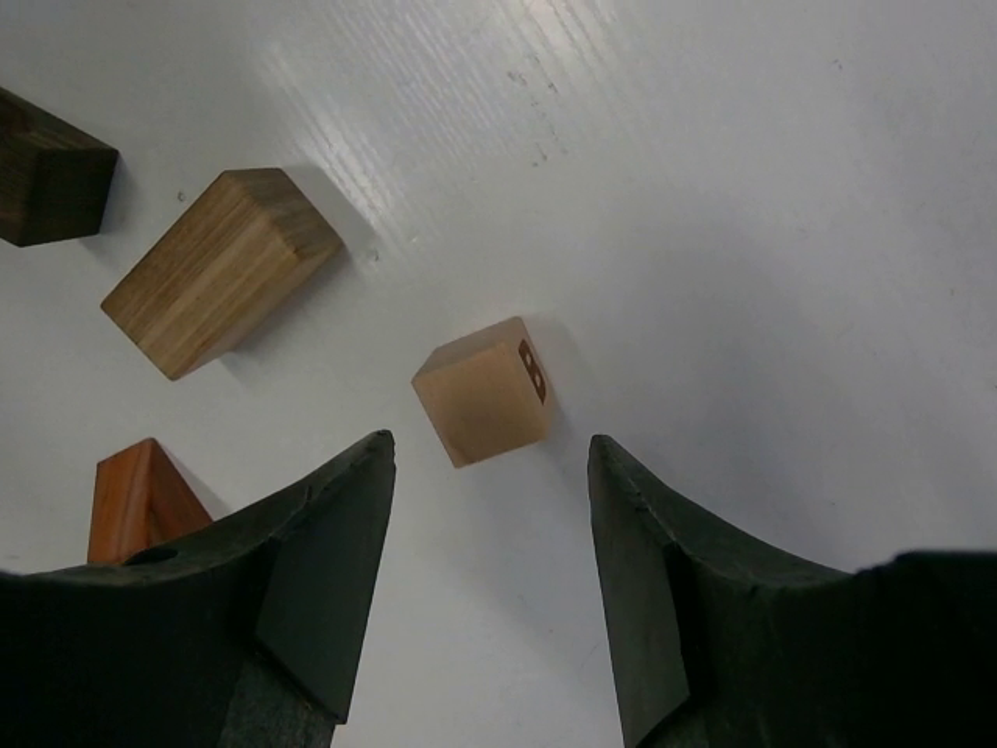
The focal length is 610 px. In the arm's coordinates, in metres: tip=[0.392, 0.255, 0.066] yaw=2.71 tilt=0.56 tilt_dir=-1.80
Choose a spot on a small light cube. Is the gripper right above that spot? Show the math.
Small light cube: at (483, 390)
Spot straight below the gripper: (501, 413)
Error right in the image ≈ -0.004 m
Error up in the image ≈ 0.007 m
Image right, in the arm's axes = (cos(yaw), sin(yaw)) = (cos(2.71), sin(2.71)) = (-0.908, 0.418)
Image up, in the arm's axes = (-sin(yaw), cos(yaw)) = (-0.418, -0.908)
Move = error right × image right + error up × image up = -0.004 × (-0.908, 0.418) + 0.007 × (-0.418, -0.908) = (0.001, -0.008) m
Goal = tip + move = (0.392, 0.255) + (0.001, -0.008) = (0.393, 0.247) m
Length of the move = √(0.001² + (-0.008)²) = 0.008 m
Lined up (within 0.02 m)? 0.008 < 0.02, so yes
